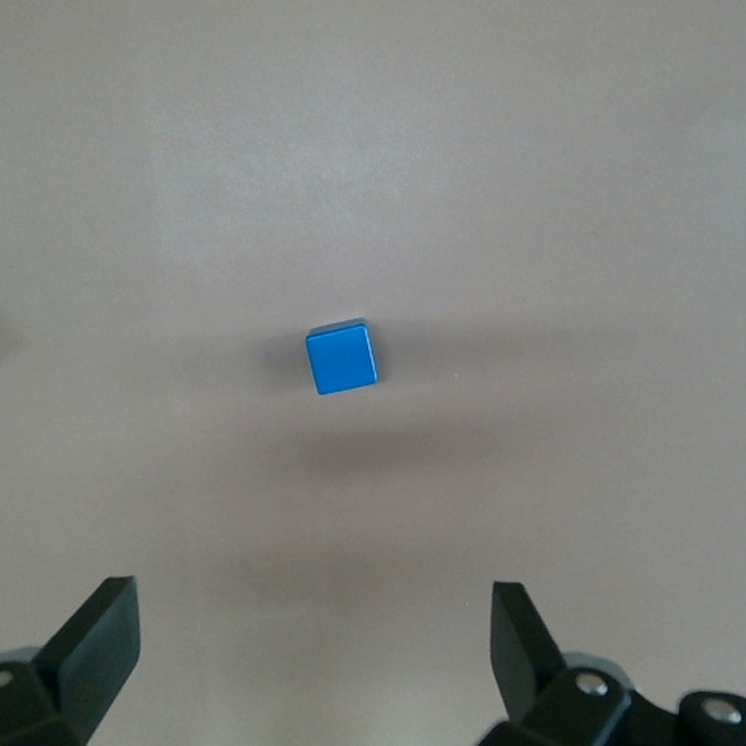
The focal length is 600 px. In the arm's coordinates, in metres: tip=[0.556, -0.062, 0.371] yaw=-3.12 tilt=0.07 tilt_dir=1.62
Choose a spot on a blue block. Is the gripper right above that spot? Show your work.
Blue block: at (341, 350)
Where the gripper would land: (341, 376)
Error right in the picture ≈ -0.001 m
Error up in the picture ≈ 0.020 m
Picture right, in the arm's axes = (cos(yaw), sin(yaw)) = (cos(-3.12), sin(-3.12)) = (-1.000, -0.022)
Picture up, in the arm's axes = (-sin(yaw), cos(yaw)) = (0.022, -1.000)
Move = error right × picture right + error up × picture up = -0.001 × (-1.000, -0.022) + 0.020 × (0.022, -1.000) = (0.001, -0.020) m
Target = tip + move = (0.556, -0.062) + (0.001, -0.020) = (0.557, -0.082) m
Length of the move = √(0.001² + (-0.020)²) = 0.02002 m
Lined up (within 0.02 m)? 0.02002 ≥ 0.02, so no
